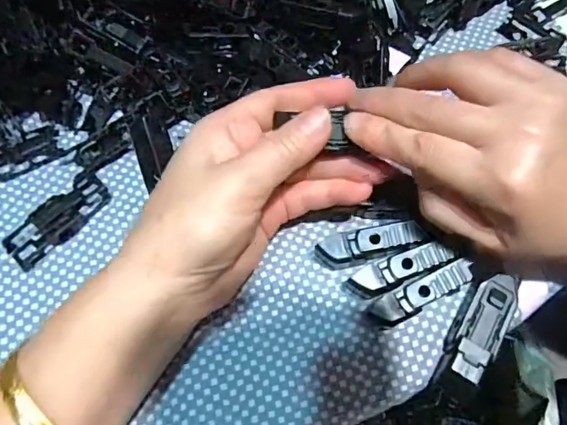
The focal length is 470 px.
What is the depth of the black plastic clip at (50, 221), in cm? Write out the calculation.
Endpoints: (11, 256), (104, 184)
Real span ≈ 6.4 cm
Span in pixels = sqrt((104 - 11)^2 + (256 - 184)^2) = 118 px
Depth = focal length * real span / span in pixels = 470 * 6.4 / 118 = 25.5 cm
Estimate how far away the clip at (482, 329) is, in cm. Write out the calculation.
Endpoints: (509, 275), (459, 375)
Real span ≈ 5.5 cm
Span in pixels = sqrt((509 - 459)^2 + (375 - 275)^2) = 112 px
Depth = focal length * real span / span in pixels = 470 * 5.5 / 112 = 23.1 cm
